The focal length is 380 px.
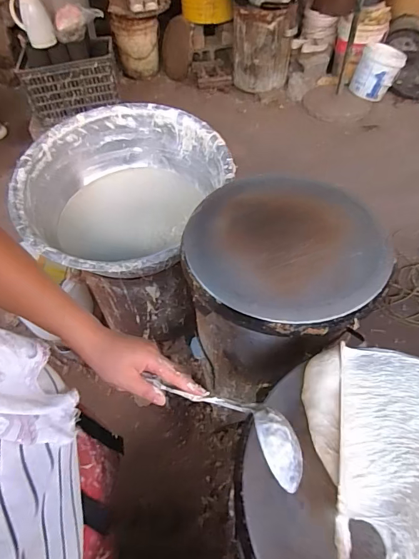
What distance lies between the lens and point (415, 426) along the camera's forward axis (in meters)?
0.49

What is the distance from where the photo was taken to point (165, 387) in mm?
440

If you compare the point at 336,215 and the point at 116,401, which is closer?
the point at 336,215

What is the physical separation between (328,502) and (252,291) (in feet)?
1.03

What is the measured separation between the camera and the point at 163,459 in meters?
1.26

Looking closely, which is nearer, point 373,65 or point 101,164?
point 101,164

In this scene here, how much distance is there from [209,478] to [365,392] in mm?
849

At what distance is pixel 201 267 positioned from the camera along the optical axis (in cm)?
67.1

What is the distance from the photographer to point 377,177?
77.26 inches

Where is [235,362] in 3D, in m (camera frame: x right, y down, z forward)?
(0.054, 0.172, 0.788)

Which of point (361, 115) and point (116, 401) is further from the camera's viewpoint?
point (361, 115)

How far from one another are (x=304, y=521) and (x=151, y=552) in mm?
860

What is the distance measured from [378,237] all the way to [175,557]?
100.3 cm

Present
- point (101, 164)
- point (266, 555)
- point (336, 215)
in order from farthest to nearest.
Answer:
point (101, 164) > point (336, 215) > point (266, 555)

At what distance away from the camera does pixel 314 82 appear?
2.52m

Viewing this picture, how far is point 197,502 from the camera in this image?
1155mm

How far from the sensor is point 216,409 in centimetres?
107.7

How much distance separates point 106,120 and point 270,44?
5.592 feet

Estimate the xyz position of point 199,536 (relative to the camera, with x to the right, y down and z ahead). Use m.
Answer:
(-0.029, 0.729, 1.082)

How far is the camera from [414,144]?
2.18 m

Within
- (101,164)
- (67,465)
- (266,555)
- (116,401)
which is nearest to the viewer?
(67,465)

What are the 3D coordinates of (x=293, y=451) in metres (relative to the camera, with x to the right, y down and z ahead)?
(0.086, 0.175, 0.388)

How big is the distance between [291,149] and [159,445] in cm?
191.6
